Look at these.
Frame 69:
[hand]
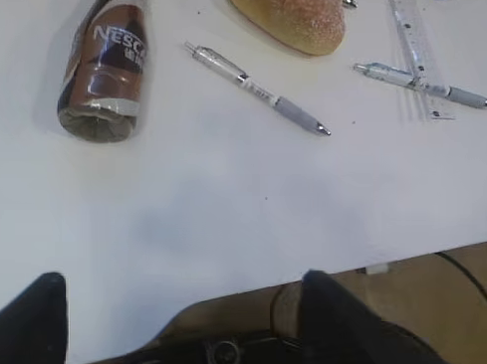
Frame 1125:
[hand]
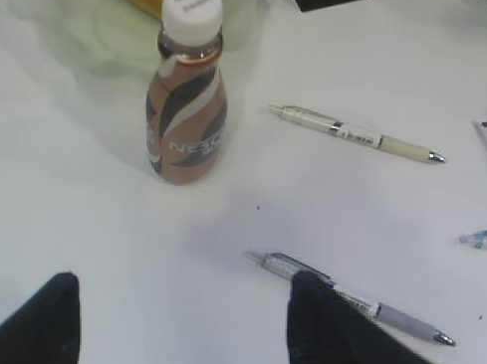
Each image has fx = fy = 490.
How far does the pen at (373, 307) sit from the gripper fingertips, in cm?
Approximately 26.7 centimetres.
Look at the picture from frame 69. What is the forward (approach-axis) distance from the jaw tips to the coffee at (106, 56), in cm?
The coffee at (106, 56) is 25.0 centimetres ahead.
